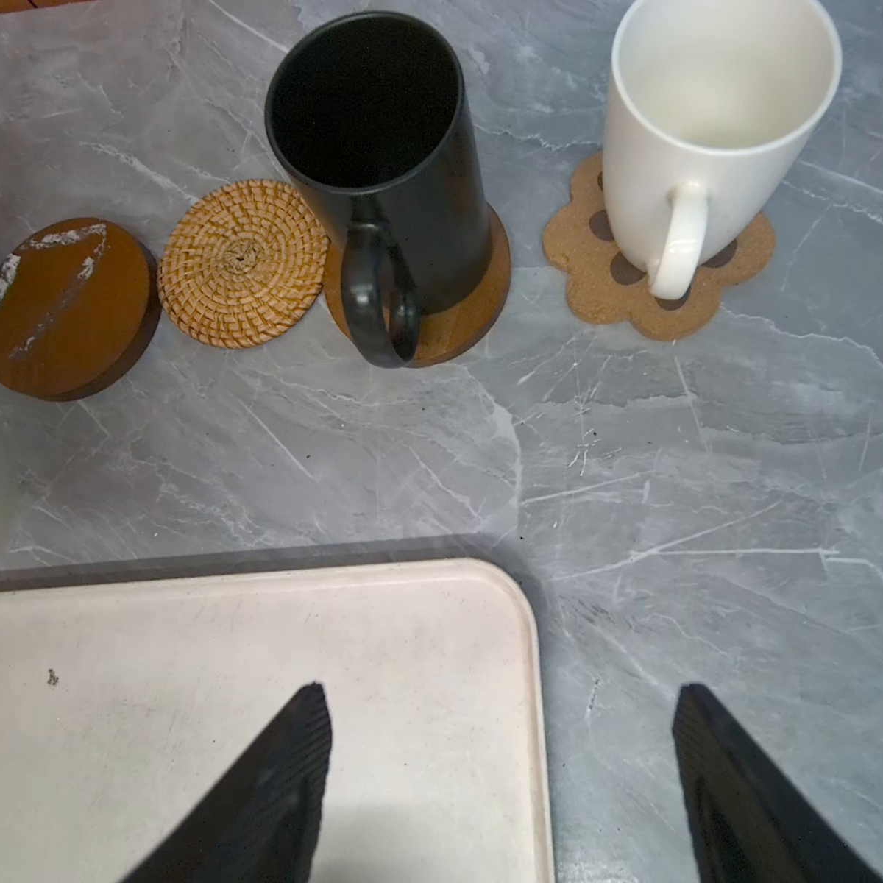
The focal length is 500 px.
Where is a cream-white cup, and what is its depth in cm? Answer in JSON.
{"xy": [714, 131], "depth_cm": 23.5}
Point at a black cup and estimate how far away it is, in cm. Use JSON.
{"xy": [380, 154], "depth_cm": 25.1}
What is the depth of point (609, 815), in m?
0.223
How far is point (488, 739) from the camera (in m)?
0.232
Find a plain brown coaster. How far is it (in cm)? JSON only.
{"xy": [471, 305], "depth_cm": 27.7}
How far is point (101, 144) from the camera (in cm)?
34.1
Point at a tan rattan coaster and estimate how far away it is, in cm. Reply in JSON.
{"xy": [242, 263], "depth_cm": 30.2}
